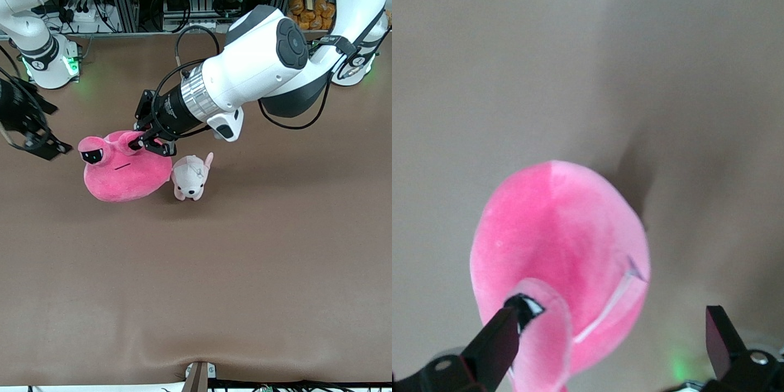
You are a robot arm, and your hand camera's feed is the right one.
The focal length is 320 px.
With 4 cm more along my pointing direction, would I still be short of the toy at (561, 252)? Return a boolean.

false

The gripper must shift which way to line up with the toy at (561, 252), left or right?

left

